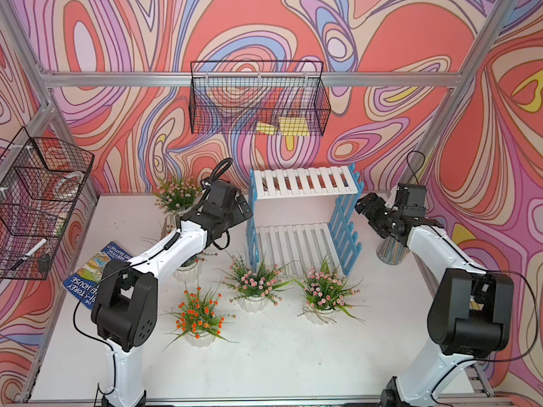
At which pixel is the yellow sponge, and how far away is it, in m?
(287, 128), 0.850 m
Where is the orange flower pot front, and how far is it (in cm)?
(195, 321), 75.2 cm
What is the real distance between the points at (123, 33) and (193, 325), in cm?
77.4
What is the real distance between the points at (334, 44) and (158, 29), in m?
0.475
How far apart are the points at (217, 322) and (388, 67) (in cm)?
86.2
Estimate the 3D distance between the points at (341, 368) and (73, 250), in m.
0.924
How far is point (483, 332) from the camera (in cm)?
49.1
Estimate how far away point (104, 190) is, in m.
1.251
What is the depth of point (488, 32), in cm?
82.0
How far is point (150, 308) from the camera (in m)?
0.514
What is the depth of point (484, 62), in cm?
86.6
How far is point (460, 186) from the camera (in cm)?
93.2
